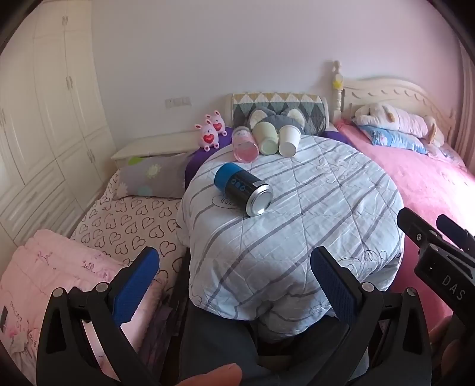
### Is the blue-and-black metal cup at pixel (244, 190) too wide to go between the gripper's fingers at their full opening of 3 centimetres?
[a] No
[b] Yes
b

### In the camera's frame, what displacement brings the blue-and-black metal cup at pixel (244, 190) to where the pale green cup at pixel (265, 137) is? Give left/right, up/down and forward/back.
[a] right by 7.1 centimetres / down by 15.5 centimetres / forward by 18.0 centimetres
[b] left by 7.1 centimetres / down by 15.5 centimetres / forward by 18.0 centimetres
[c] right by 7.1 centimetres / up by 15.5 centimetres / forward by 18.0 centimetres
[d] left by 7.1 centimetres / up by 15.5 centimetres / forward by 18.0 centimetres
c

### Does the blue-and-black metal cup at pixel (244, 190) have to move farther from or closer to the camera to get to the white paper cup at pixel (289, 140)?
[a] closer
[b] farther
b

